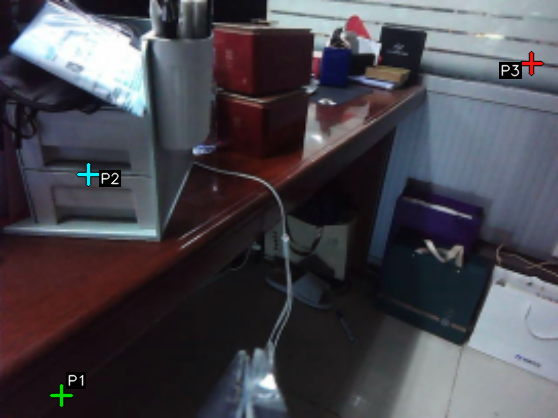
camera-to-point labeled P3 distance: 1.200 m
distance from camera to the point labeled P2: 0.372 m
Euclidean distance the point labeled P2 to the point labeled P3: 1.309 m
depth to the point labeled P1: 0.296 m
